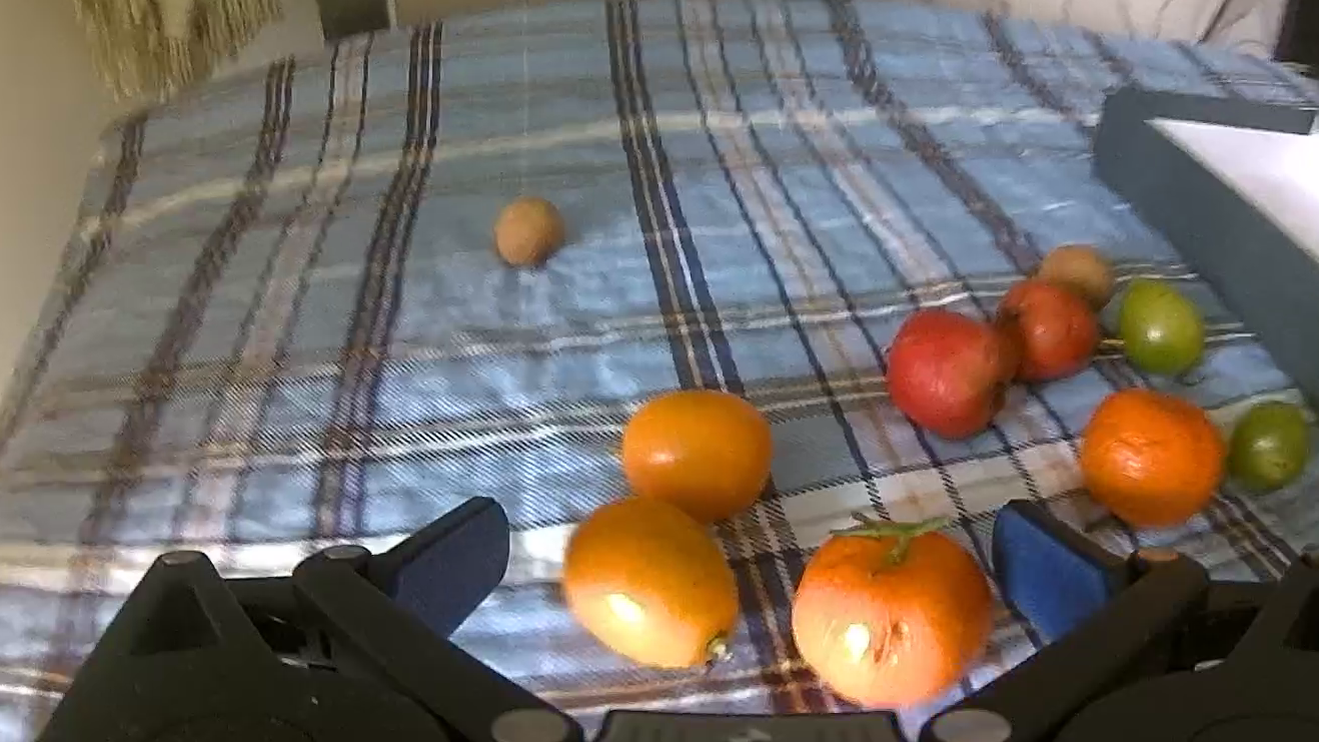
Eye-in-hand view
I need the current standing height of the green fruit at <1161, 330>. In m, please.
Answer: 0.022 meters.
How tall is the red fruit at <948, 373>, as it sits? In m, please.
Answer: 0.026 meters.
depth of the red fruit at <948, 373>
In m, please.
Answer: 0.184 meters.
